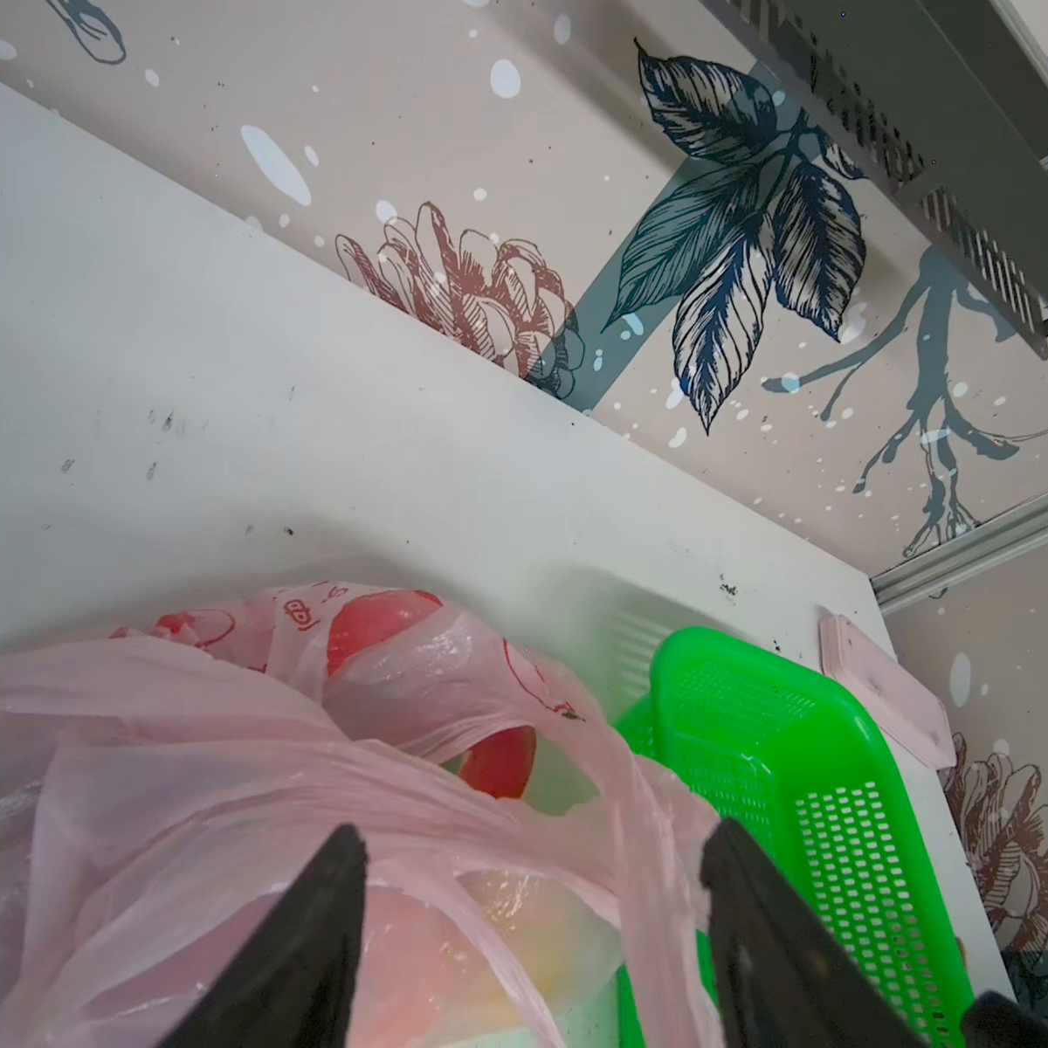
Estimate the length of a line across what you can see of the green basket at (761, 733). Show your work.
Actual span ≈ 29.0 cm
Edges: (662, 643), (954, 935)
Apparent span = √((954 - 662)² + (935 - 643)²) = 413 px
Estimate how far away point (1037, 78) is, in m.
0.379
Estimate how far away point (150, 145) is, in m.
0.474
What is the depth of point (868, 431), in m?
0.699
